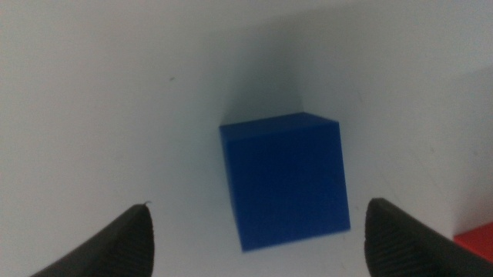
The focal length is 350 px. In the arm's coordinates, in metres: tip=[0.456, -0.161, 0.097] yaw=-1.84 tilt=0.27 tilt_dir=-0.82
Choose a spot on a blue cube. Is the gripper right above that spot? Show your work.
Blue cube: at (285, 181)
Spot straight below the gripper: (248, 197)
Gap right in the image ≈ 0.016 m
Gap up in the image ≈ 0.006 m
Image right, in the arm's axes = (cos(yaw), sin(yaw)) = (cos(-1.84), sin(-1.84)) = (-0.266, -0.964)
Image up, in the arm's axes = (-sin(yaw), cos(yaw)) = (0.964, -0.266)
Move = gap right × image right + gap up × image up = 0.016 × (-0.266, -0.964) + 0.006 × (0.964, -0.266) = (0.002, -0.017) m
New position = tip + move = (0.456, -0.161) + (0.002, -0.017) = (0.458, -0.178) m
Distance to move = √(0.002² + (-0.017)²) = 0.017 m
Lined up (within 0.02 m)? 0.017 < 0.02, so yes
